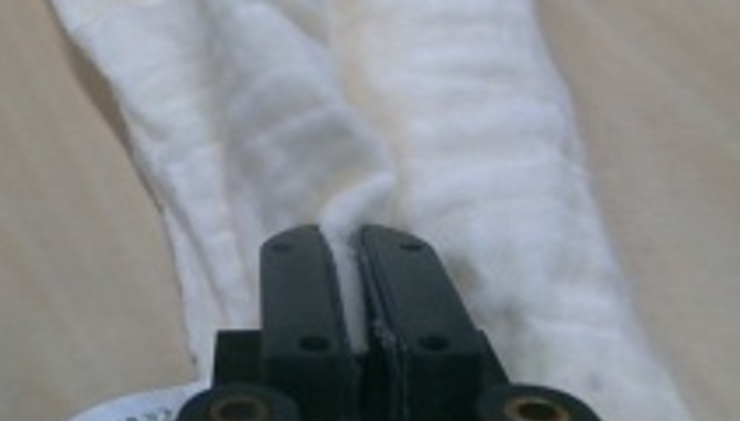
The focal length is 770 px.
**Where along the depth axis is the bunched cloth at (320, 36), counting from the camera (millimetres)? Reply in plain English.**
That's 134 millimeters.

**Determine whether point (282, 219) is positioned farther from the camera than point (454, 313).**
yes

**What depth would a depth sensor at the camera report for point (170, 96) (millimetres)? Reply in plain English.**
It's roughly 129 millimeters from the lens.

